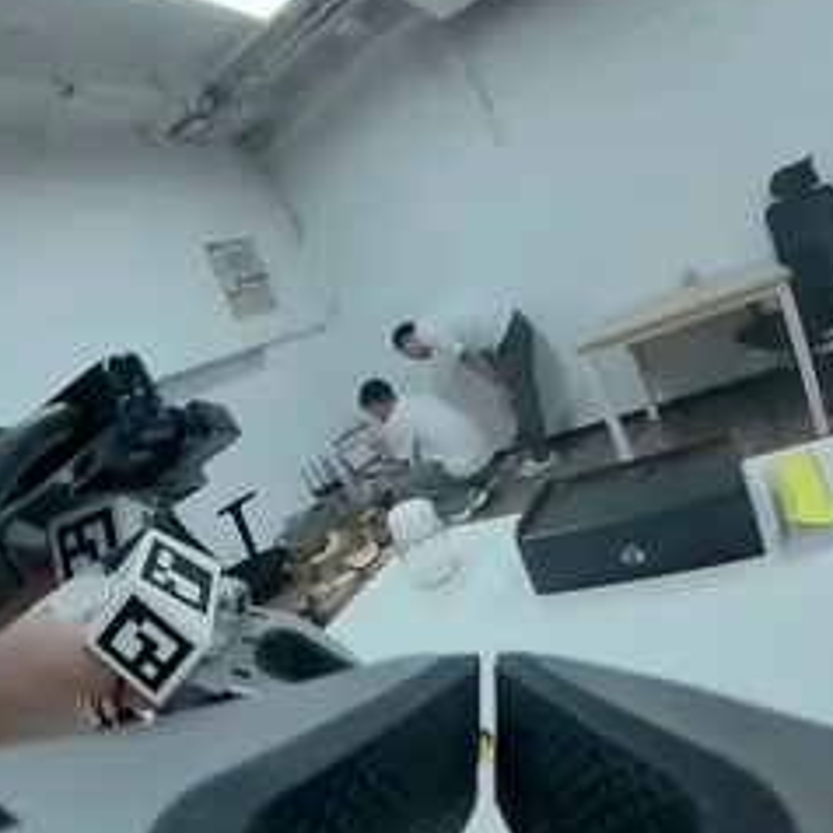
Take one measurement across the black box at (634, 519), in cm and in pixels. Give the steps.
True size ≈ 23.2 cm
Opposite edges: (520, 544), (746, 495)
Apparent size = √((746 - 520)² + (544 - 495)²) = 231 px
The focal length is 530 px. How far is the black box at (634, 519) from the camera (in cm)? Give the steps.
Depth = focal length · true size / apparent size = 530 · 23.2 / 231 = 53.2 cm
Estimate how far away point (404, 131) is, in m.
3.305
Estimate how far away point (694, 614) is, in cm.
43.2
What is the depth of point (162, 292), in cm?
277.0
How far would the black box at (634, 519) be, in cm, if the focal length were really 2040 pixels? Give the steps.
Depth = focal length · true size / apparent size = 2040 · 23.2 / 231 = 204.9 cm
